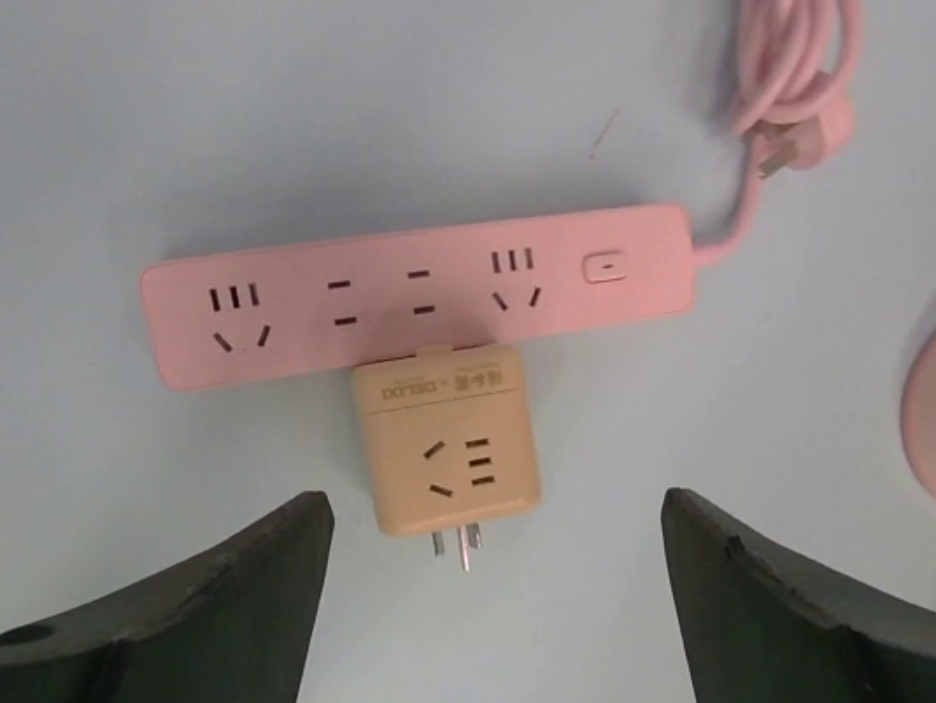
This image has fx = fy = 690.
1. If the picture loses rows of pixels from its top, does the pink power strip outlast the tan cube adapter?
no
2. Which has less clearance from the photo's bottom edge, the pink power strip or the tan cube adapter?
the tan cube adapter
